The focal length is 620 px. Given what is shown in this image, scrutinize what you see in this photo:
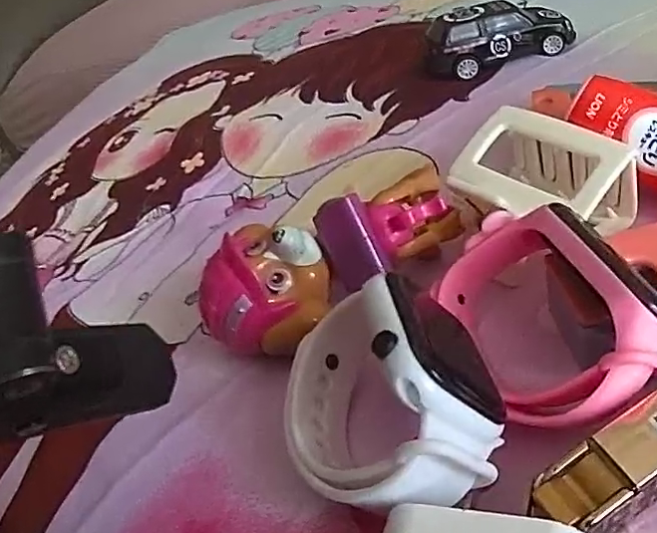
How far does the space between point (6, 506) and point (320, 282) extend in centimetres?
14.1

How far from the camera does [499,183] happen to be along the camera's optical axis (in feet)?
0.577

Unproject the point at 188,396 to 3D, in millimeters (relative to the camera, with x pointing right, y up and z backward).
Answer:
(-45, -38, -189)

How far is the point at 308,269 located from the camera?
6.99 inches

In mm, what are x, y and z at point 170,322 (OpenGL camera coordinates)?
(-58, -18, -221)

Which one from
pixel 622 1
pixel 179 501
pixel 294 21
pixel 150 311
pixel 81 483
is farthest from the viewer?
pixel 294 21

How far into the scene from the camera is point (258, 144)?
0.296m

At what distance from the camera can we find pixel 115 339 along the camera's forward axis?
121 millimetres

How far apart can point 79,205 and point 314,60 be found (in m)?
0.153

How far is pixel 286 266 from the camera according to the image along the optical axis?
0.178 meters

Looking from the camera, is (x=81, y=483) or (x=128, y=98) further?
(x=128, y=98)

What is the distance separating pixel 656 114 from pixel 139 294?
198mm

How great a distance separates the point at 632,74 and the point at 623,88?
0.086m

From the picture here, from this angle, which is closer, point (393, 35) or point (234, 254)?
point (234, 254)

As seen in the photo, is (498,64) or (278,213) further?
(498,64)

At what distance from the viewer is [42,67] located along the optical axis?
104.0cm

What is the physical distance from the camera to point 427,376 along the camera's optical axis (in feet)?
0.362

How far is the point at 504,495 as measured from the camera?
0.127 meters

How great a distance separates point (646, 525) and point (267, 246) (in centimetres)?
12.4

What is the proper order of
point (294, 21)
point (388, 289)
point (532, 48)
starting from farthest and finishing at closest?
1. point (294, 21)
2. point (532, 48)
3. point (388, 289)

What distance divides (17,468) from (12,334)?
0.556 feet

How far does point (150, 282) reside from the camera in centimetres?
24.7

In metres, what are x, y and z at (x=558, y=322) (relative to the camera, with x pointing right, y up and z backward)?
(0.061, -0.014, -0.156)
